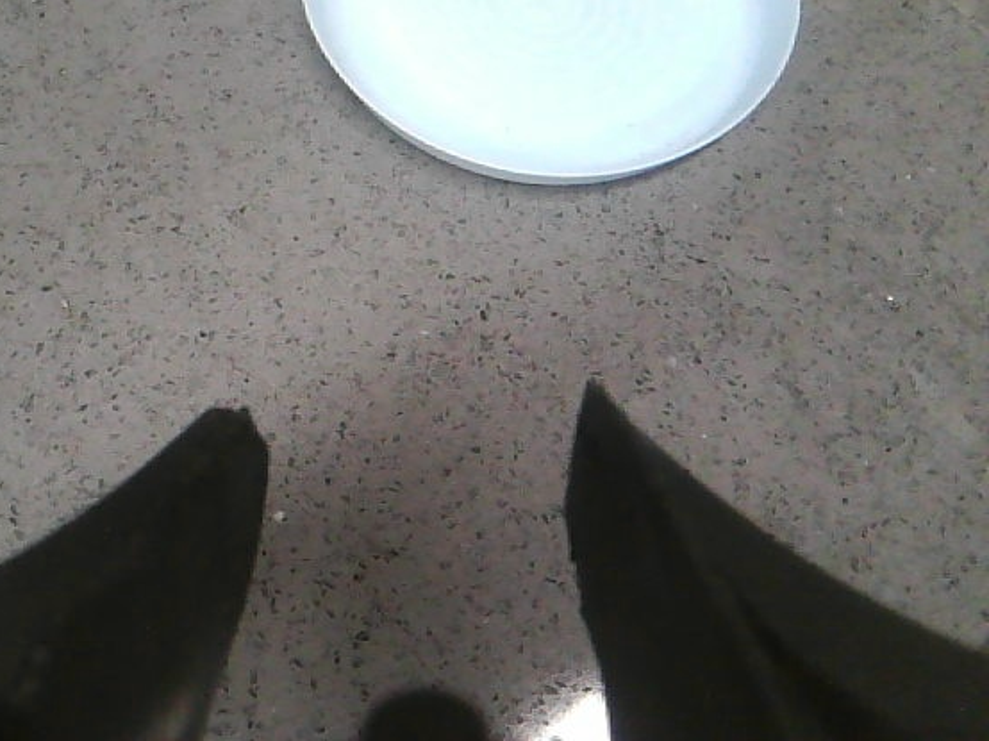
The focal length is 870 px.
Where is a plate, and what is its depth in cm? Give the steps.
Position in the image: (550, 34)
Endpoints: (315, 33), (795, 33)
Size in the image = 795 - 315 = 480 px
Actual size ≈ 17.3 cm
Distance = focal length × actual size / size in the image = 870 × 17.3 / 480 = 31.4 cm
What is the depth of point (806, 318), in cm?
28.7
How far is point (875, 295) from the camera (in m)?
0.292
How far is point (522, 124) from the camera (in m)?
0.314
